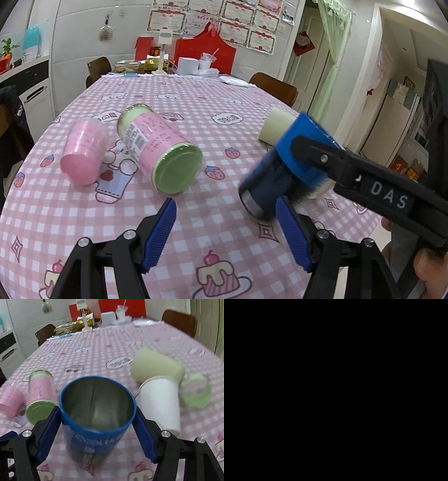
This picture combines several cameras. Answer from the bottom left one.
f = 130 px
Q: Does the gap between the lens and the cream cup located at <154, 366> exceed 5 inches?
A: Yep.
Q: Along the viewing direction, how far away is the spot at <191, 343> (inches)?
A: 17.9
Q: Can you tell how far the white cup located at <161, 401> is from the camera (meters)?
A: 0.175
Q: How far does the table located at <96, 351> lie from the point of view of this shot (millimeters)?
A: 481
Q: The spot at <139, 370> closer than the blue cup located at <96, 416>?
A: Nope.
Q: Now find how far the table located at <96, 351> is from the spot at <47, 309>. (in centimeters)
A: 106.3
